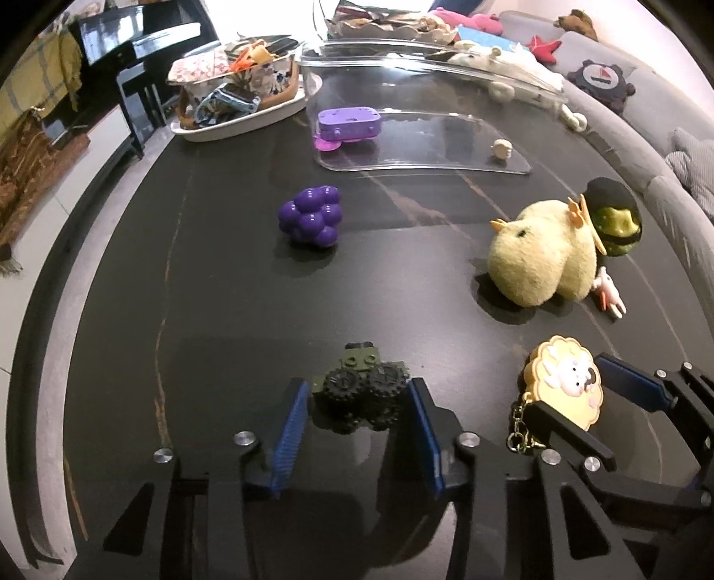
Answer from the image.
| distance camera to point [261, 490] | 0.057 m |
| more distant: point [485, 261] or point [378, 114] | point [378, 114] |
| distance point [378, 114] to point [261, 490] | 0.268 m |
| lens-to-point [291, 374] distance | 0.128 m |
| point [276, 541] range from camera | 0.083 m |
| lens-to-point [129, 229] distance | 0.192 m |
